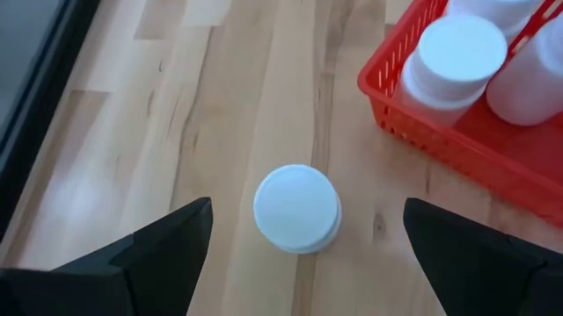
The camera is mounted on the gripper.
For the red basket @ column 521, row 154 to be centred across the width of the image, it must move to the left.
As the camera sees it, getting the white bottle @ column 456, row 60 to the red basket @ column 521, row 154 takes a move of 71 millimetres right, 40 millimetres down and 50 millimetres forward.
